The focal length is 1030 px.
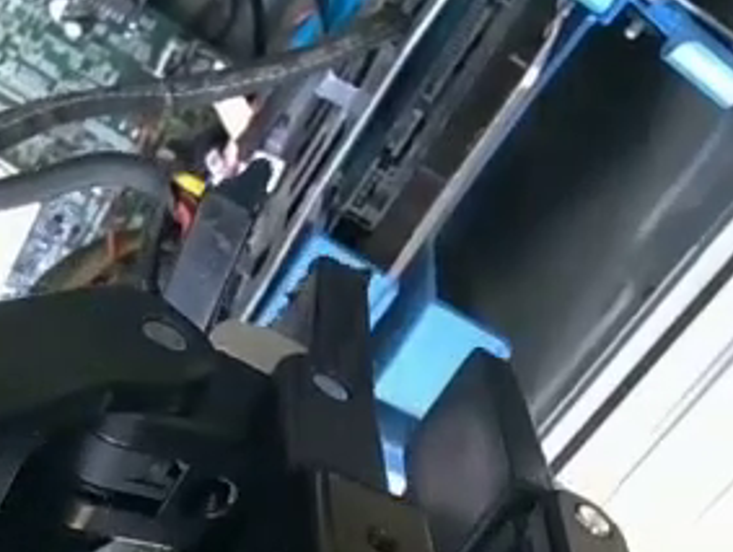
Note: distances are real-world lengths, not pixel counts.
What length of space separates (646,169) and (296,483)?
181 millimetres

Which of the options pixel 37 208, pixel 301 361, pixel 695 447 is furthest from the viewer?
pixel 695 447

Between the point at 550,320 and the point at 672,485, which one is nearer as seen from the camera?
the point at 550,320

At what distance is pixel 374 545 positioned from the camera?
0.296 feet

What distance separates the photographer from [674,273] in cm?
21.3

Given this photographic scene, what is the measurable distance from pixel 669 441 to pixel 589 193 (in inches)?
6.56

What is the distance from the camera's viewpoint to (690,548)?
0.42 m

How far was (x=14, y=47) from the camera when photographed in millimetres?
336

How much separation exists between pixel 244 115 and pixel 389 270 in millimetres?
87

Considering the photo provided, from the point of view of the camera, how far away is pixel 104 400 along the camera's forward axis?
0.10 meters

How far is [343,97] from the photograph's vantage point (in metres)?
0.25

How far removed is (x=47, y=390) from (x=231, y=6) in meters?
0.26

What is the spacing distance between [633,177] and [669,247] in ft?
0.14

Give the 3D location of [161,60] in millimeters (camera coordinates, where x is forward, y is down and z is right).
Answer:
(337, -68, -65)

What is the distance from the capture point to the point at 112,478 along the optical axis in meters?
0.10

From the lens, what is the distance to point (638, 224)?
0.24 m

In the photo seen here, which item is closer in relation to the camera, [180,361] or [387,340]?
[180,361]

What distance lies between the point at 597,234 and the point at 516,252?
4.0cm

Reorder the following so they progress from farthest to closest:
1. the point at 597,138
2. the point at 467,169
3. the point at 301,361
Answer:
the point at 597,138, the point at 467,169, the point at 301,361

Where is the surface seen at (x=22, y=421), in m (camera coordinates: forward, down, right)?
(0.089, 0.013, -0.030)

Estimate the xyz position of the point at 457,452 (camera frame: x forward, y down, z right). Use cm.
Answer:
(14.3, 2.5, 1.3)

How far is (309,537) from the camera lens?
86mm

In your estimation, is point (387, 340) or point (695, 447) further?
point (695, 447)
